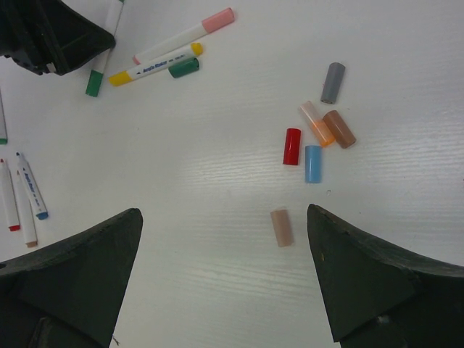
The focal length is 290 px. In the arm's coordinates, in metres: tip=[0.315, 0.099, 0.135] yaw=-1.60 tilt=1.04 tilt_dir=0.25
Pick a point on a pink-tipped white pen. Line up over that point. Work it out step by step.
Pink-tipped white pen: at (222, 18)
Where the gripper would land: (281, 210)
Gap right in the picture ≈ -0.047 m
Gap up in the picture ≈ 0.182 m
Picture right, in the arm's axes = (cos(yaw), sin(yaw)) = (cos(-1.60), sin(-1.60)) = (-0.029, -1.000)
Picture up, in the arm's axes = (-sin(yaw), cos(yaw)) = (1.000, -0.029)
Move = gap right × picture right + gap up × picture up = -0.047 × (-0.029, -1.000) + 0.182 × (1.000, -0.029) = (0.183, 0.042) m
Target = tip + move = (0.315, 0.099) + (0.183, 0.042) = (0.498, 0.141) m
Length of the move = √(0.183² + 0.042²) = 0.188 m
Already lined up (within 0.02 m)? 0.188 ≥ 0.02, so no
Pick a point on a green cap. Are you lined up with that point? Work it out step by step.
Green cap: at (187, 67)
Where the gripper would land: (281, 210)
Gap right in the picture ≈ -0.088 m
Gap up in the picture ≈ 0.142 m
Picture right, in the arm's axes = (cos(yaw), sin(yaw)) = (cos(-1.60), sin(-1.60)) = (-0.029, -1.000)
Picture up, in the arm's axes = (-sin(yaw), cos(yaw)) = (1.000, -0.029)
Move = gap right × picture right + gap up × picture up = -0.088 × (-0.029, -1.000) + 0.142 × (1.000, -0.029) = (0.145, 0.084) m
Target = tip + move = (0.315, 0.099) + (0.145, 0.084) = (0.460, 0.183) m
Length of the move = √(0.145² + 0.084²) = 0.168 m
Lined up (within 0.02 m)? 0.168 ≥ 0.02, so no
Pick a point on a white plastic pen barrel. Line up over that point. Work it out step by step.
White plastic pen barrel: at (30, 184)
Where the gripper would land: (281, 210)
Gap right in the picture ≈ -0.350 m
Gap up in the picture ≈ 0.036 m
Picture right, in the arm's axes = (cos(yaw), sin(yaw)) = (cos(-1.60), sin(-1.60)) = (-0.029, -1.000)
Picture up, in the arm's axes = (-sin(yaw), cos(yaw)) = (1.000, -0.029)
Move = gap right × picture right + gap up × picture up = -0.350 × (-0.029, -1.000) + 0.036 × (1.000, -0.029) = (0.046, 0.349) m
Target = tip + move = (0.315, 0.099) + (0.046, 0.349) = (0.361, 0.448) m
Length of the move = √(0.046² + 0.349²) = 0.352 m
Already lined up (within 0.02 m)? 0.352 ≥ 0.02, so no
